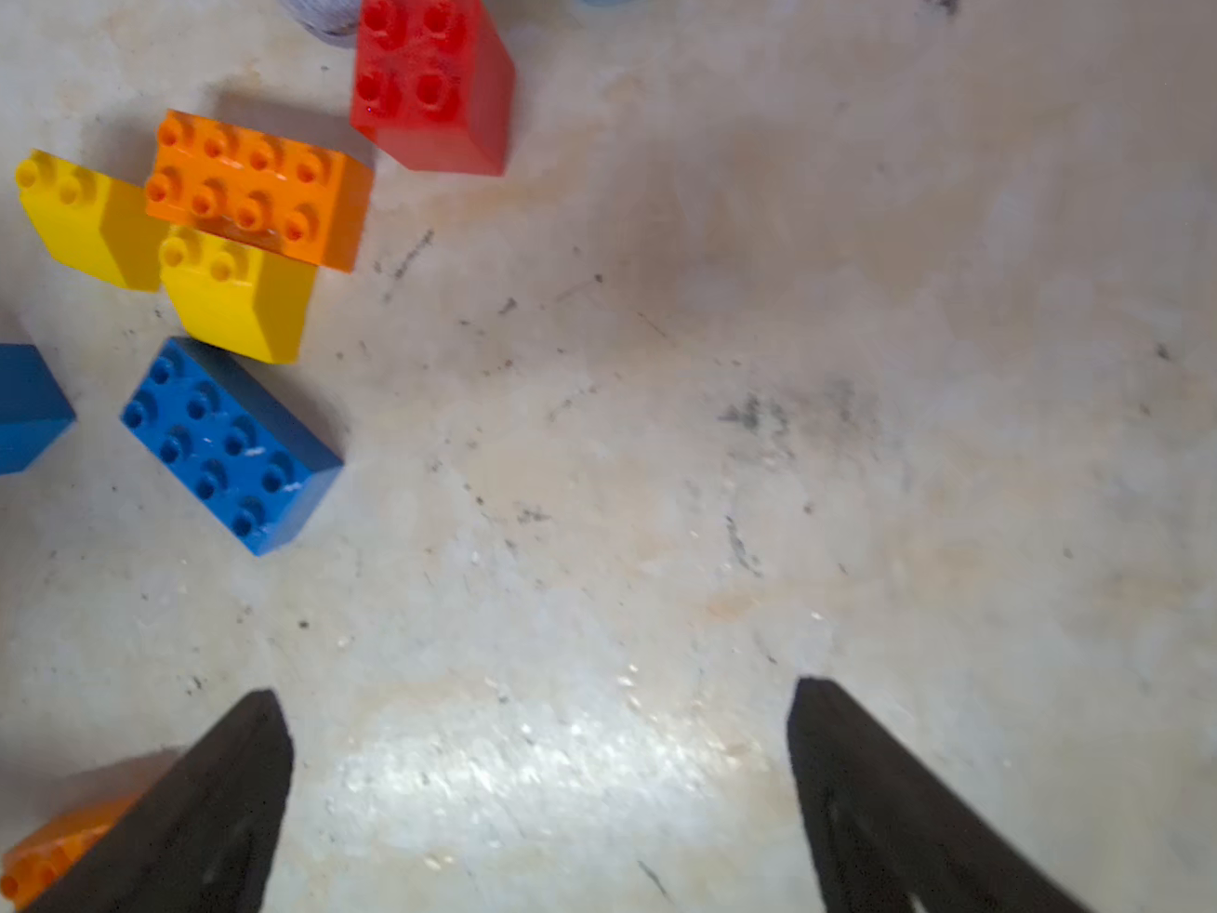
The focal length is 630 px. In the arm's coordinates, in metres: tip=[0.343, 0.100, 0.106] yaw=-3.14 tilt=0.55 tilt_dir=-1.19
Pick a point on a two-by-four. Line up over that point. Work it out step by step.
Two-by-four: at (229, 443)
Where the gripper would land: (605, 575)
Error right in the image ≈ -0.114 m
Error up in the image ≈ 0.037 m
Image right, in the arm's axes = (cos(yaw), sin(yaw)) = (cos(-3.14), sin(-3.14)) = (-1.000, -0.002)
Image up, in the arm's axes = (-sin(yaw), cos(yaw)) = (0.002, -1.000)
Move = error right × image right + error up × image up = -0.114 × (-1.000, -0.002) + 0.037 × (0.002, -1.000) = (0.114, -0.037) m
Goal = tip + move = (0.343, 0.100) + (0.114, -0.037) = (0.457, 0.063) m
Length of the move = √(0.114² + (-0.037)²) = 0.120 m
Already lined up (within 0.02 m)? 0.120 ≥ 0.02, so no
